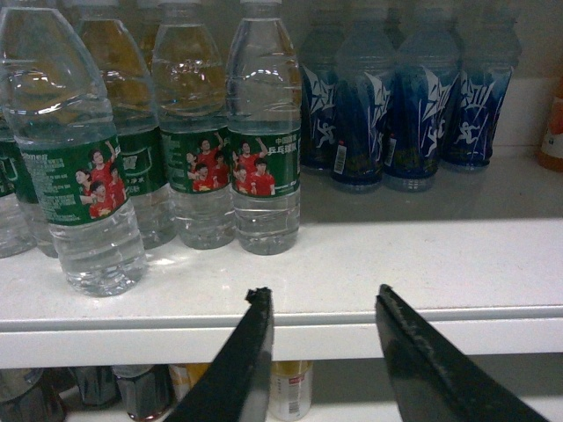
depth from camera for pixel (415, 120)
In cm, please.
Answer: 41.9 centimeters.
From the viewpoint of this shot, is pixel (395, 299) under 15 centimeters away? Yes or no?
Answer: Yes.
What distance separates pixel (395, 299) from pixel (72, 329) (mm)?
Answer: 266 millimeters.
